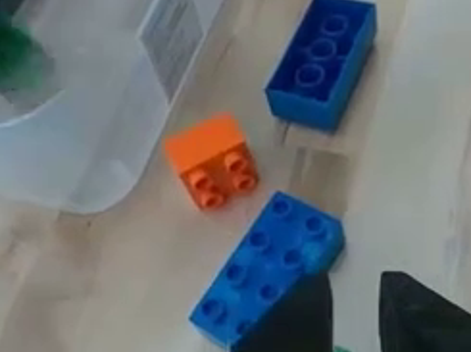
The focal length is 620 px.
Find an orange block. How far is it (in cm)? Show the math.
Location: (212, 158)
Edge pixels: (194, 125), (231, 199)
Size in pixels = sqrt((231 - 194)**2 + (199 - 125)**2) = 83 px
Physical size ~ 3.8 cm
Distance = focal length * physical size / size in pixels = 620 * 3.8 / 83 = 28.4 cm
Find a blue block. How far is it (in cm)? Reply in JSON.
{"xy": [268, 264], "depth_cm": 24.5}
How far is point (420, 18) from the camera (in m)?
0.321
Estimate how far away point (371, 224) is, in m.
0.268
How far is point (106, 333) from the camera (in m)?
0.261
